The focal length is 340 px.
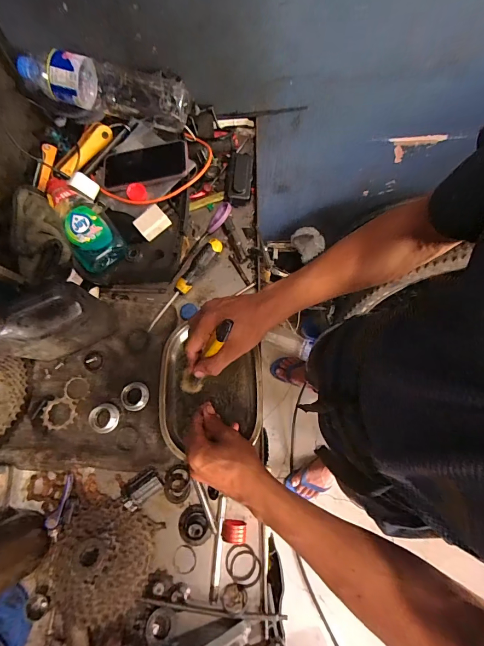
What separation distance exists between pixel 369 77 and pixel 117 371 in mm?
714

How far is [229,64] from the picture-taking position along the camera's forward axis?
60.5 centimetres

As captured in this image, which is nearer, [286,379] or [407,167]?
[407,167]

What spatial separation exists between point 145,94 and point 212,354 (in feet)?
1.588

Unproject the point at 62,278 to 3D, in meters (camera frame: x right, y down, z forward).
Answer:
(-0.281, -0.073, 0.539)

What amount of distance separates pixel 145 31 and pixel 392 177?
0.668m

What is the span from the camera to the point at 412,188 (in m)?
0.923

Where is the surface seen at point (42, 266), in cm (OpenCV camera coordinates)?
(-30.3, -8.9, 52.3)

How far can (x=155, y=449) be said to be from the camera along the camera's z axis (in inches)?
21.04

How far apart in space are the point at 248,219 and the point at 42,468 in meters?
0.529

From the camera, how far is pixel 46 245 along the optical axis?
52.4cm

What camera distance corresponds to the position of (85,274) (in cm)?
55.0

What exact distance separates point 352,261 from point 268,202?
63.0 cm

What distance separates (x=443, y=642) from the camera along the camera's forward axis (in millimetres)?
300

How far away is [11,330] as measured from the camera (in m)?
0.427

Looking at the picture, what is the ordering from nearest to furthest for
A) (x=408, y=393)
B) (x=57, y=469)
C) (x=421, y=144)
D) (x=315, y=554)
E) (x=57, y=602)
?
(x=408, y=393)
(x=315, y=554)
(x=57, y=602)
(x=57, y=469)
(x=421, y=144)

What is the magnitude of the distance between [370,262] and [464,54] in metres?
0.502

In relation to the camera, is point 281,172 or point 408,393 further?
point 281,172

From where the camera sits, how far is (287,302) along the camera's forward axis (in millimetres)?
440

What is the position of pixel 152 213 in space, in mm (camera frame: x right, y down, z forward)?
(-145, -181, 549)

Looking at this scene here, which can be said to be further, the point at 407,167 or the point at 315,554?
the point at 407,167

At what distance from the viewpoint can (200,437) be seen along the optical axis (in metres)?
0.455

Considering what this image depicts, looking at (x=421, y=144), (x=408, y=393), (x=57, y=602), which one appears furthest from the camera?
(x=421, y=144)
